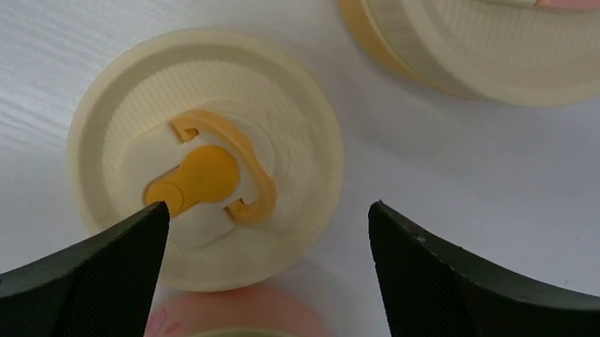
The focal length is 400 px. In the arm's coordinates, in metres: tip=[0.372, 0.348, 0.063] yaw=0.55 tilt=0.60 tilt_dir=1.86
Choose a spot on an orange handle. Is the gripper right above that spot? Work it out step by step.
Orange handle: at (246, 148)
Where the gripper would land: (260, 203)
Gap right in the image ~ -0.006 m
Gap up in the image ~ 0.023 m
Image right, in the arm's axes = (cos(yaw), sin(yaw)) = (cos(0.55), sin(0.55)) = (0.853, 0.523)
Image up, in the arm's axes = (-sin(yaw), cos(yaw)) = (-0.523, 0.853)
Move = gap right * image right + gap up * image up = -0.006 * (0.853, 0.523) + 0.023 * (-0.523, 0.853) = (-0.017, 0.016) m
New position = tip + move = (0.372, 0.348) + (-0.017, 0.016) = (0.355, 0.364) m
Length of the move = sqrt((-0.017)**2 + 0.016**2) = 0.023 m
Lined up (within 0.02 m)? 0.023 >= 0.02, so no
